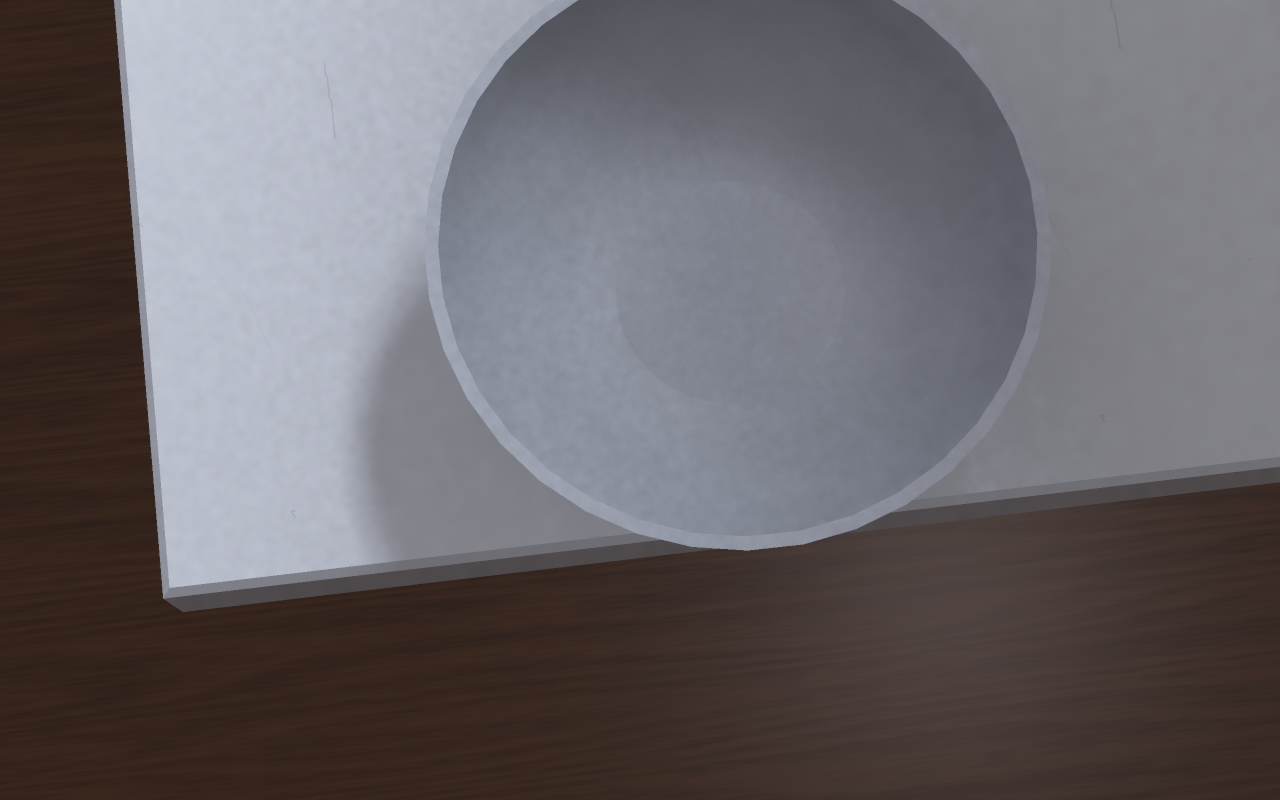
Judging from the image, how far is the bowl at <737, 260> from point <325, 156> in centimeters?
10.1 cm
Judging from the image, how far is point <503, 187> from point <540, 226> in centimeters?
1.5 cm
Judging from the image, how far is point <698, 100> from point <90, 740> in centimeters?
71.0 cm
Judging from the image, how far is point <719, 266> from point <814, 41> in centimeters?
5.6 cm
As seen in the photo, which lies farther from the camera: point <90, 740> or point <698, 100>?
point <90, 740>
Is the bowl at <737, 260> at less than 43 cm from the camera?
no
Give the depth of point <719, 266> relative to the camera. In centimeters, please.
59.2 cm
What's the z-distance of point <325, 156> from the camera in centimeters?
60.2 cm
